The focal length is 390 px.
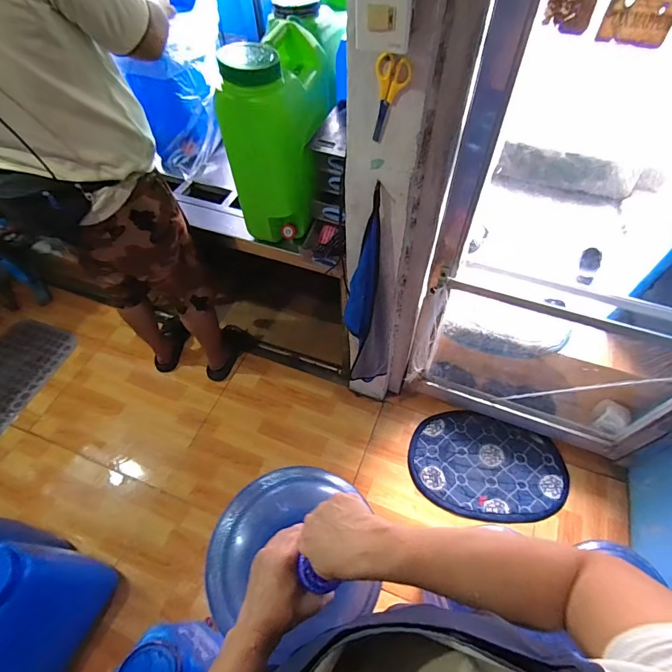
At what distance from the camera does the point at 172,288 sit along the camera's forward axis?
1.169 meters

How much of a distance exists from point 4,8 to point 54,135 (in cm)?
19.0

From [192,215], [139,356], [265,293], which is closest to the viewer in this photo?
[192,215]

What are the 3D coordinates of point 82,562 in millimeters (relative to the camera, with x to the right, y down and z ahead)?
(-680, 610, 1047)

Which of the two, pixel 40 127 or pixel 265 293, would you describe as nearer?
pixel 40 127

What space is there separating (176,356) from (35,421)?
0.529 m

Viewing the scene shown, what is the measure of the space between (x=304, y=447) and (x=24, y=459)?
96.6 centimetres

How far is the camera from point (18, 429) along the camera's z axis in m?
1.436

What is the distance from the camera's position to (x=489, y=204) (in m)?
2.314

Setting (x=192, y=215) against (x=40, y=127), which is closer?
(x=40, y=127)

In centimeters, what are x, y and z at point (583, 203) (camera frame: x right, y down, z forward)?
(137.8, -73.0, 216.6)

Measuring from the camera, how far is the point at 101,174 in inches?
34.13

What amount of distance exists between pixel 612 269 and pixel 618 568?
1785 millimetres

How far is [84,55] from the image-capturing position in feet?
2.477

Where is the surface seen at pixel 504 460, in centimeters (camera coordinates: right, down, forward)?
(59.6, 44.1, 134.5)

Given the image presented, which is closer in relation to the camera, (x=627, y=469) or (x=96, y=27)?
(x=96, y=27)

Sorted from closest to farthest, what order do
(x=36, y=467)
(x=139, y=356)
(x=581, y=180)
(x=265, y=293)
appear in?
(x=36, y=467), (x=139, y=356), (x=265, y=293), (x=581, y=180)

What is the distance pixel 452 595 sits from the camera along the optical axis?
34.1cm

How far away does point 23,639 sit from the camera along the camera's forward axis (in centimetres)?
91.7

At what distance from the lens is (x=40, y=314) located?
1725 mm

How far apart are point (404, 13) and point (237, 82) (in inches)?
16.39

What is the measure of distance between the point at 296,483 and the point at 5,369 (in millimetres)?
1570

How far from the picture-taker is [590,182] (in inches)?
82.77
